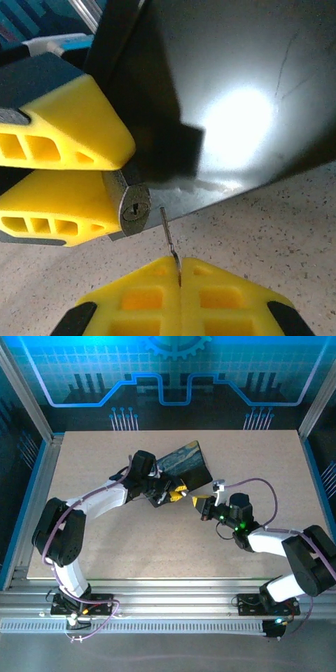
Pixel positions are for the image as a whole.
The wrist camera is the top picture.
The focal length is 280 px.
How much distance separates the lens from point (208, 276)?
75mm

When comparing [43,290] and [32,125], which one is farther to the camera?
[43,290]

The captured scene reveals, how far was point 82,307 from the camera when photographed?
6.1cm

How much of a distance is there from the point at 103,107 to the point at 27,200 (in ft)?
0.177

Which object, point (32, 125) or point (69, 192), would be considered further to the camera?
point (69, 192)

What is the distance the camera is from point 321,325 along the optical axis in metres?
0.168

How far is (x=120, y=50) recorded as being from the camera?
0.347 ft

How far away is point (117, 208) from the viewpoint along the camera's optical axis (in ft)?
0.350

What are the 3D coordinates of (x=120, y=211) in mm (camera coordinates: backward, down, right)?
(-106, 17, -18)

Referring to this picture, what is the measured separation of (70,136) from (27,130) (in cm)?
1.5

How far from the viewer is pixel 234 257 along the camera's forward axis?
0.762 feet

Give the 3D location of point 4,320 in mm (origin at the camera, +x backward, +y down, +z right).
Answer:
(-357, 198, -212)

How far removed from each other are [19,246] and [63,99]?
1.486 ft

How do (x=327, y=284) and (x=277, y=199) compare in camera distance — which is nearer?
(x=327, y=284)

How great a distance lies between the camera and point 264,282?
205 millimetres

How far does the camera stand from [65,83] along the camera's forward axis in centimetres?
10.5

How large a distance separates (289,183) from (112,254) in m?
0.211
